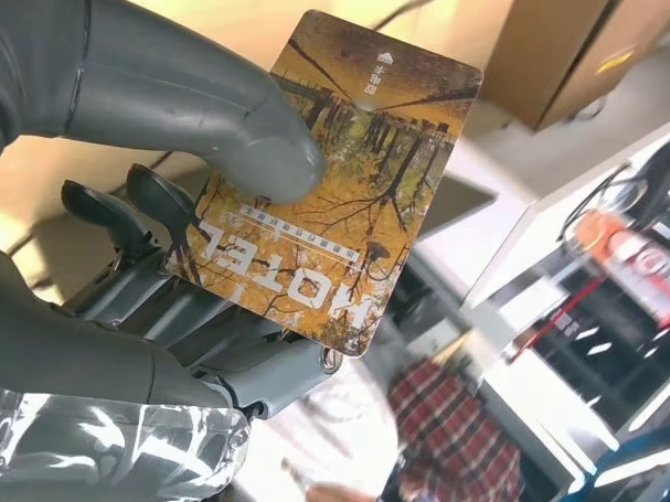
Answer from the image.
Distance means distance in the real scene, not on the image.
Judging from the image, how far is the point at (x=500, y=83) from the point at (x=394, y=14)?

272 mm

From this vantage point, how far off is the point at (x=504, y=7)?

636 mm

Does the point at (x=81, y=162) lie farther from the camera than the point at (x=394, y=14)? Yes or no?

no

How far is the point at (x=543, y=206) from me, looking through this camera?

552 mm

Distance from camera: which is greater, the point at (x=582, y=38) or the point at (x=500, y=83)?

the point at (x=500, y=83)

